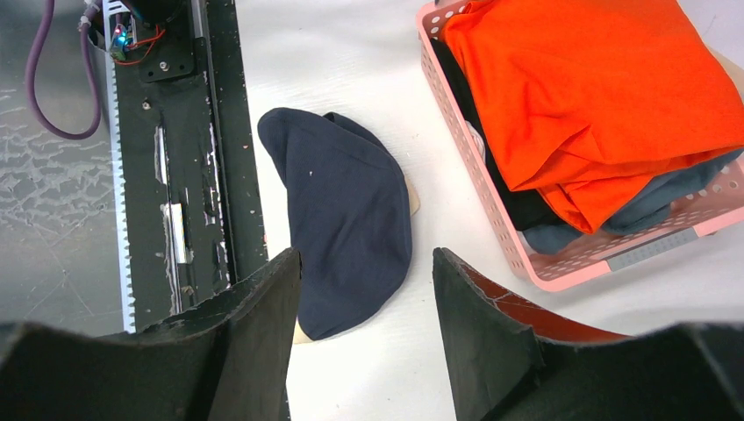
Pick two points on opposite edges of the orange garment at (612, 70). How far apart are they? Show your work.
Actual size: about 19.1 cm
Edges: (488, 142), (691, 25)
Size in pixels = sqrt((691 - 488)^2 + (142 - 25)^2) = 234 px
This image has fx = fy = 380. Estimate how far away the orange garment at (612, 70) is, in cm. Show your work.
Depth = focal length * actual size / size in pixels = 380 * 19.1 / 234 = 31.0 cm
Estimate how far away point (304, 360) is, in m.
0.41
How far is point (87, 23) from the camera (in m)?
0.48
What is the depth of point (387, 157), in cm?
39.6
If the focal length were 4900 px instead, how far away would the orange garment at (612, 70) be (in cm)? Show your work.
Depth = focal length * actual size / size in pixels = 4900 * 19.1 / 234 = 400.0 cm
